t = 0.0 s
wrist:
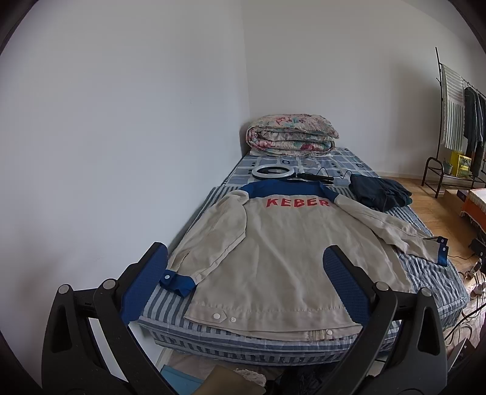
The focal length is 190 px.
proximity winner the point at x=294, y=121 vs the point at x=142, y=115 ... point at x=142, y=115
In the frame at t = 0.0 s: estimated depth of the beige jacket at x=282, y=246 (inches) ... 20.7
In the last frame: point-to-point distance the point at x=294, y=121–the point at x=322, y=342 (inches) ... 54.6
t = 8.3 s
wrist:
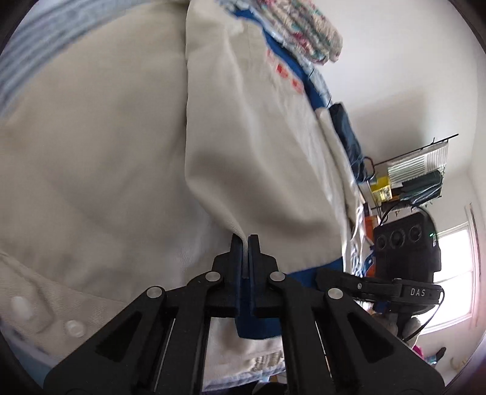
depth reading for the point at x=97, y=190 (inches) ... 3.5
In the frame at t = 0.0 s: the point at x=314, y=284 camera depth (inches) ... 15.4
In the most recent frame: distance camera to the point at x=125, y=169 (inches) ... 4.2
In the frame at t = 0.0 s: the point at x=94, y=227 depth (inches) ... 11.3
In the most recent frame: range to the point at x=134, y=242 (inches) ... 3.9
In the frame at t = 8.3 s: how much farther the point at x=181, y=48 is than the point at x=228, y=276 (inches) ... 3.3
